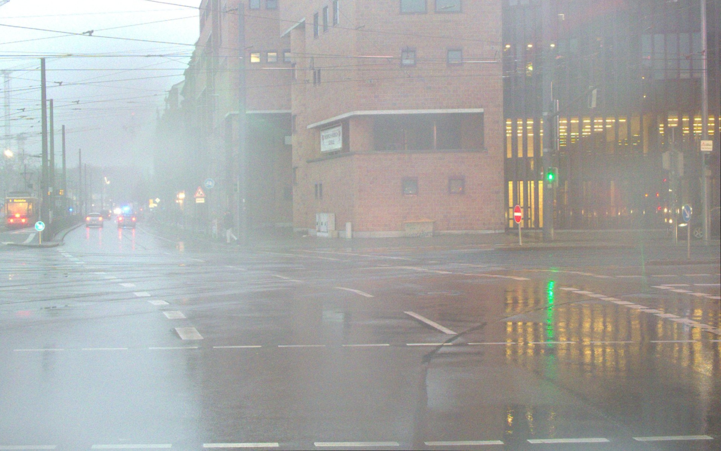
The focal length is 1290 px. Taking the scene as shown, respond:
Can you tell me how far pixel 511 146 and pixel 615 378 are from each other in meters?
25.8

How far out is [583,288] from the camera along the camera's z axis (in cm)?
2297

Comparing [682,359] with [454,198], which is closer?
[682,359]

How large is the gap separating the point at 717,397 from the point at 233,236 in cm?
4239

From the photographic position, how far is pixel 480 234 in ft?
217

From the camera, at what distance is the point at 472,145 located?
6913cm

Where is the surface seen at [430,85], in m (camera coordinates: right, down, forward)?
(3.76, -6.93, 66.54)

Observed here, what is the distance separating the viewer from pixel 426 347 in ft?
46.5

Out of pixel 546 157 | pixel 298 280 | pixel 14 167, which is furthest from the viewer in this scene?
pixel 546 157

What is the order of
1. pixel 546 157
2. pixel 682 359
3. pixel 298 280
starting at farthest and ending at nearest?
pixel 546 157
pixel 682 359
pixel 298 280

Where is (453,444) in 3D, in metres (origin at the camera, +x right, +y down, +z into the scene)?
(0.61, 1.41, 8.18)

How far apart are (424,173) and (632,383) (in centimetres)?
2636

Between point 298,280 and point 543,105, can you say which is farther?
point 543,105

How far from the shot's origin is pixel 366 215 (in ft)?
220

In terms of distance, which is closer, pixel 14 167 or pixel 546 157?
pixel 14 167

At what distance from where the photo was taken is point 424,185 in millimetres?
66828

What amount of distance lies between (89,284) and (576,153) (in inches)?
980

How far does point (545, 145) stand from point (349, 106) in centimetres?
1113

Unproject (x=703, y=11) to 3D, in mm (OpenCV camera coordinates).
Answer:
(11129, -6698, 41512)

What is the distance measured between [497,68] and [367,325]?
15.1 meters

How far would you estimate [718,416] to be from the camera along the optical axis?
4172 cm

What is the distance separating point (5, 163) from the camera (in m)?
56.7

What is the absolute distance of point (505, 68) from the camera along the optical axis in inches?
2609
